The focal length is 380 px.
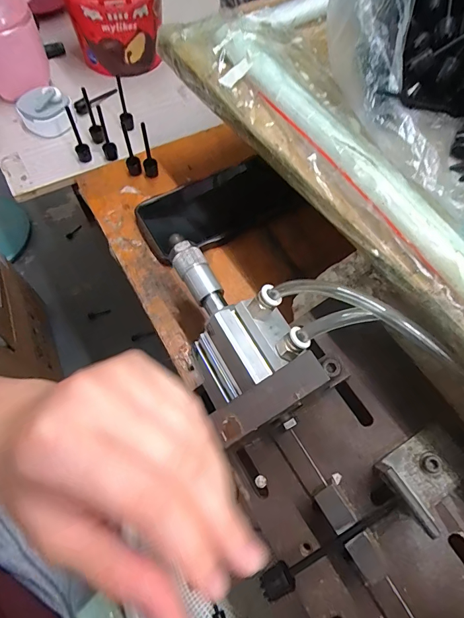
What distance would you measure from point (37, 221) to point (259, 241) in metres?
1.155

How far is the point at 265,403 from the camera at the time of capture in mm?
207

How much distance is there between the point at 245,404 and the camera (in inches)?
8.27

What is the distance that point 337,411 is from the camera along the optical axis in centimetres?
26.2

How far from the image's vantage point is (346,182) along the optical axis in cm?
22.2

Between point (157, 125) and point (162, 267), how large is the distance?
0.215 m

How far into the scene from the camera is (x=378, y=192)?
210 mm

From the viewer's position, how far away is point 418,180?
8.48 inches

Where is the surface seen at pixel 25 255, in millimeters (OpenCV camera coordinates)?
(-648, -170, 1190)

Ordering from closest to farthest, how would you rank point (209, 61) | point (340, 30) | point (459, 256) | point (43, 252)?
point (459, 256), point (340, 30), point (209, 61), point (43, 252)

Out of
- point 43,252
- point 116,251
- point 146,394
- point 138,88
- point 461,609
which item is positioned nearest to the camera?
point 146,394

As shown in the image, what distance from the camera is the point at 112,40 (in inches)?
17.46

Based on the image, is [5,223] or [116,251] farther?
[5,223]

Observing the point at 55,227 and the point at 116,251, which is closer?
the point at 116,251

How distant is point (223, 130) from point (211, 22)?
0.139 m

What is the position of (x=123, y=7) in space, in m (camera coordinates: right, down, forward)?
(-0.123, -0.341, 0.412)

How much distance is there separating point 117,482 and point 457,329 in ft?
0.556

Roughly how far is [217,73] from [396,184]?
0.164m

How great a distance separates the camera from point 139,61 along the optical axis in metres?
0.477

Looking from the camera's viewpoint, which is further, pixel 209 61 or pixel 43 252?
pixel 43 252

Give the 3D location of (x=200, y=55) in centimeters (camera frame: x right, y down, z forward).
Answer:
(-2.5, -20.0, 28.9)

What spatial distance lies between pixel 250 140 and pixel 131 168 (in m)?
0.190

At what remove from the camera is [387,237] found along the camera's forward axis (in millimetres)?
209
